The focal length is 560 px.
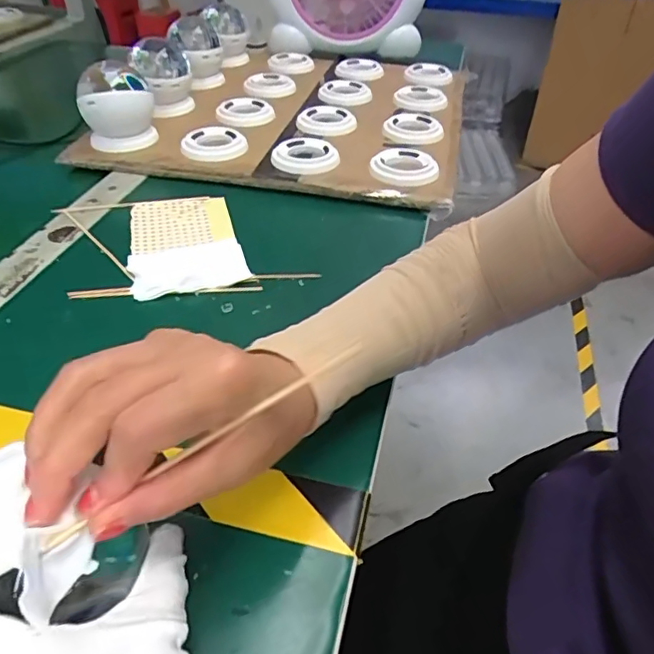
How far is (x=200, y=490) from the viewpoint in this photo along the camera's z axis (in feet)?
0.721

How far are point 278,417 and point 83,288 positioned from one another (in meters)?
0.273

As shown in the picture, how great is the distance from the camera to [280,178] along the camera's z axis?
577mm

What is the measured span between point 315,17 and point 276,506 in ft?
3.612

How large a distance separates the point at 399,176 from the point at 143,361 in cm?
41.7

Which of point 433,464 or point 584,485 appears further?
point 433,464

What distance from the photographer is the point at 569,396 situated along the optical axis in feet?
5.097

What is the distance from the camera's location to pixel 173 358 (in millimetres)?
216

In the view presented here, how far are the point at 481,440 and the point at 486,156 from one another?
66.17 inches

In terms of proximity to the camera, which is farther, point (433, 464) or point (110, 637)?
point (433, 464)

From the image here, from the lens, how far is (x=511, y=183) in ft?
8.322

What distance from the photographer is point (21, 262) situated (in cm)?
47.2

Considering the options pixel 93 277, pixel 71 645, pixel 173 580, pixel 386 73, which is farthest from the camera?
pixel 386 73

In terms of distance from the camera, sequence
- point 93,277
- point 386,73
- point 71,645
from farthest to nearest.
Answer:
point 386,73 → point 93,277 → point 71,645

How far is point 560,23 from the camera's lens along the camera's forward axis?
2.399 m

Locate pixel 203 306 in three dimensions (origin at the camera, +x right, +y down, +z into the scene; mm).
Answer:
(-96, -16, 435)

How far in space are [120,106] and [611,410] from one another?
52.54 inches

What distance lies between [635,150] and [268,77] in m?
0.668

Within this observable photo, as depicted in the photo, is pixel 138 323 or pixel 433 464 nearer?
pixel 138 323

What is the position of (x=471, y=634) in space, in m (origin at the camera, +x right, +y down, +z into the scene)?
(0.121, 0.256, 0.464)

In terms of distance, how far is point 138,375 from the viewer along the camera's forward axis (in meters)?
0.210

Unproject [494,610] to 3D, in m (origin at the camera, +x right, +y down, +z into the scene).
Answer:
(0.141, 0.240, 0.470)

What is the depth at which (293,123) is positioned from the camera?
2.256 ft
